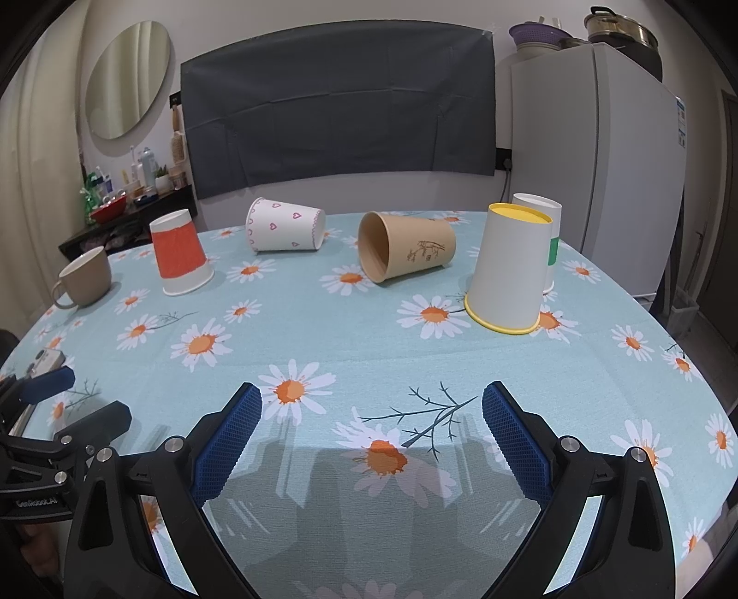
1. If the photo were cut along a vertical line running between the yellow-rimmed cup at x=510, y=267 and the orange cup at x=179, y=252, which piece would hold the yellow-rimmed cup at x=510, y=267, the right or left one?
Right.
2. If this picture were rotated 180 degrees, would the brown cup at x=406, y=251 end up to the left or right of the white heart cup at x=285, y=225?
Left.
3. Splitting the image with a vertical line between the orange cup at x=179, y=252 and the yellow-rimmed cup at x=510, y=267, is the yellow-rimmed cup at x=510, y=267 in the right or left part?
Right.
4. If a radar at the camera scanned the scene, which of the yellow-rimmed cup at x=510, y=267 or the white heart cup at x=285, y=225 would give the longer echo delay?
The white heart cup.
